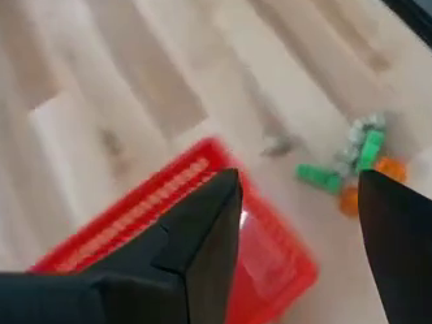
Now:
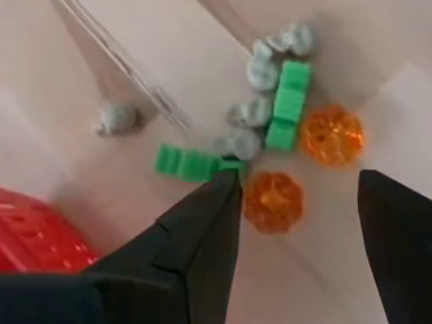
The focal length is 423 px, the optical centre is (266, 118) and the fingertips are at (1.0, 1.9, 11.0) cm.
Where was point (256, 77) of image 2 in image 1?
[353, 137]
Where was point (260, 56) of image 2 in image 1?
[357, 127]
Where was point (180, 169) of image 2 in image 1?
[310, 177]
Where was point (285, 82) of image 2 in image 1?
[369, 140]
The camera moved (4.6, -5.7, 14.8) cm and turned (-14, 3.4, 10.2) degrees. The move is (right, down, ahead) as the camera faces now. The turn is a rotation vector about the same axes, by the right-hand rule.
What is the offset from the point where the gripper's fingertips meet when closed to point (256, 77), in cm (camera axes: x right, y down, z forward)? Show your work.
In image 1: (353, 137)
Lens distortion: small
With the camera's turn undone = (353, 137) rotated by (14, -3.4, -10.2) degrees = (322, 19)
Parallax in x = 322 - 256 = 66 px
Pixels from centre = 322 - 266 = 56 px
Depth = (focal length × move right - pixels from centre × move ahead) / parallax = (423 × 4.6 - 56 × 14.8) / 66 = (1945.8 - 828.8) / 66 = 1117 / 66 = 16.9 cm
Right of the camera = (x - centre x) × depth / focal length = (256 - 266) × 16.9 / 423 = -0.4 cm
Down from the camera = (y - centre y) × depth / focal length = (77 - 118) × 16.9 / 423 = -1.6 cm
Offset = (right, down, depth) - fingertips = (-0.4, -1.6, 16.9) - (1.0, 1.9, 11.0) = (-1.4, -3.5, 5.9) cm
Between the fingers? no
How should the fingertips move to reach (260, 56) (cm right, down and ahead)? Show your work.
In image 1: (357, 127)
Lens distortion: small
With the camera's turn undone = (357, 127) rotated by (14, -3.4, -10.2) degrees = (324, 8)
Parallax in x = 324 - 260 = 64 px
Pixels from centre = 324 - 266 = 58 px
Depth = (focal length × move right - pixels from centre × move ahead) / parallax = (423 × 4.6 - 58 × 14.8) / 64 = (1945.8 - 858.4) / 64 = 1087.4 / 64 = 17.0 cm
Right of the camera = (x - centre x) × depth / focal length = (260 - 266) × 17.0 / 423 = -0.2 cm
Down from the camera = (y - centre y) × depth / focal length = (56 - 118) × 17.0 / 423 = -2.5 cm
Offset = (right, down, depth) - fingertips = (-0.2, -2.5, 17.0) - (1.0, 1.9, 11.0) = (-1.2, -4.4, 6.0) cm
Between the fingers? no
